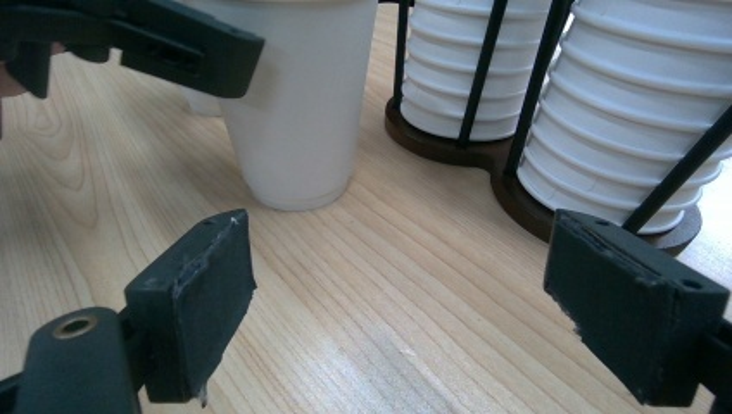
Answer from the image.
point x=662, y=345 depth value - 6.3 centimeters
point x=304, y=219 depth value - 20.0 centimeters
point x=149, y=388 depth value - 6.6 centimeters
